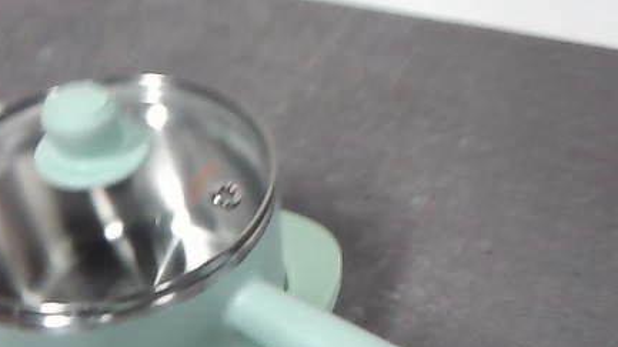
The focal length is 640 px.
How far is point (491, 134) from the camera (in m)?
0.558
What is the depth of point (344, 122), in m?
0.570
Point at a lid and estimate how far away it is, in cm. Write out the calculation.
Pixel: (97, 203)
Opposite edges: (64, 86), (129, 311)
Size in the image = √((129 − 64)² + (311 − 86)²) = 234 px
Real size ≈ 10.1 cm
Distance from the camera = focal length × real size ÷ size in the image = 640 × 10.1 ÷ 234 = 27.6 cm
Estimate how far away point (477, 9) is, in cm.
68.1
